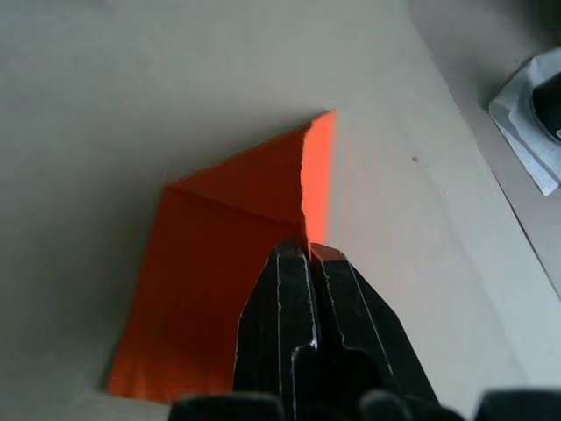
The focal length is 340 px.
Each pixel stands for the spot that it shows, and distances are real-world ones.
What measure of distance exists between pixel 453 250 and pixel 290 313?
0.532ft

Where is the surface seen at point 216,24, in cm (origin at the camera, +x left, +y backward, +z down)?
(3.3, -17.5, -9.4)

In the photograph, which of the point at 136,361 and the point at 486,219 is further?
the point at 486,219

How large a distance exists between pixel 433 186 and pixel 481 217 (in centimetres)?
4.1

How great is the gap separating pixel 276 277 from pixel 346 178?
0.381ft

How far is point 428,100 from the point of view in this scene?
0.226 meters

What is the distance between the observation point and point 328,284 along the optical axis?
70 millimetres

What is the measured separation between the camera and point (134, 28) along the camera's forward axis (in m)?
0.156

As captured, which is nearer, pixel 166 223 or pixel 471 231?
pixel 166 223

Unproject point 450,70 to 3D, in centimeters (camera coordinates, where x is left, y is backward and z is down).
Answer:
(-12.3, -24.6, -10.0)

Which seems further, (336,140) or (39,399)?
(336,140)

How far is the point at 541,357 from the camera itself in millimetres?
194

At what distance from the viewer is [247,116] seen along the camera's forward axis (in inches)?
6.53

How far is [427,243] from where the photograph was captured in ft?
0.612

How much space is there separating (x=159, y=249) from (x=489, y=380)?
0.175 meters

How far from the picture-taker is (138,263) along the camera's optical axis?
0.414 ft

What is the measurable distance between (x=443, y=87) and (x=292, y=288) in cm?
22.6

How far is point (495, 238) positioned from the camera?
213mm

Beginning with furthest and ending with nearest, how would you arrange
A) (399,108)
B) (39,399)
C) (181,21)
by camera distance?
(399,108)
(181,21)
(39,399)

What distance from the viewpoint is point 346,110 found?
19.3 centimetres

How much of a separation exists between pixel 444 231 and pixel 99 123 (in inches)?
7.21

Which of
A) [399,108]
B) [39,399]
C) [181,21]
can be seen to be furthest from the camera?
[399,108]

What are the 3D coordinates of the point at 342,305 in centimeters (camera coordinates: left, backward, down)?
(-1.2, -6.6, 1.9)
